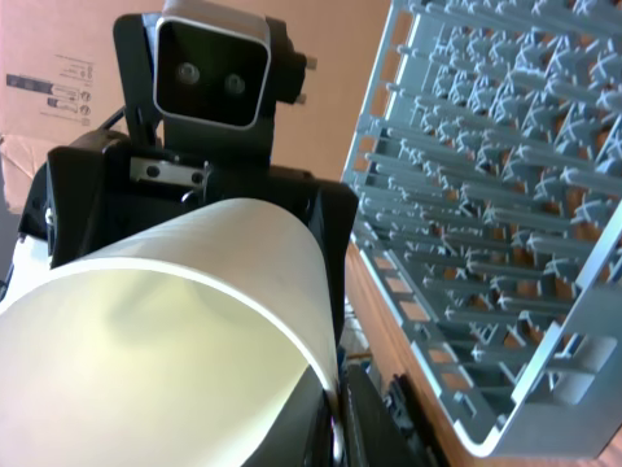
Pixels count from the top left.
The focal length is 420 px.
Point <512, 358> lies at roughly 35.3 cm from the camera.
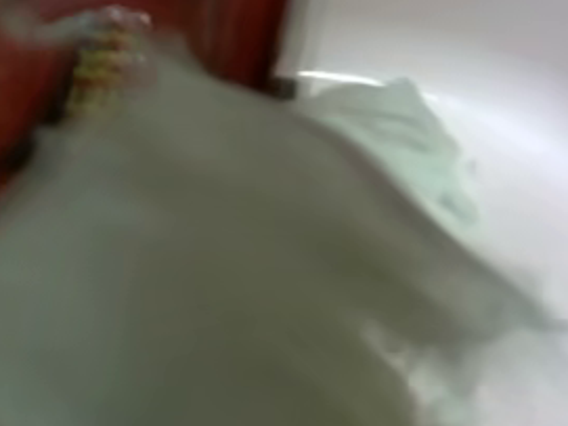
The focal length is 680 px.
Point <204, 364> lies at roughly 8.4 cm from the camera.
